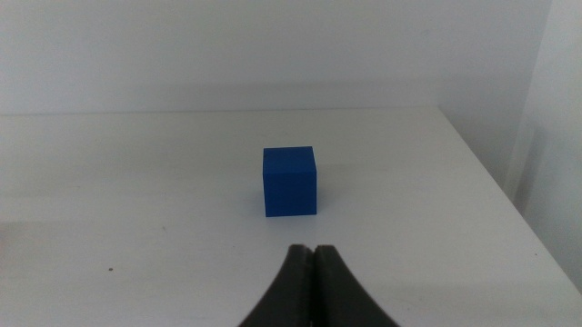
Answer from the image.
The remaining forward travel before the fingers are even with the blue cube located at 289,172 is 25.2 cm.
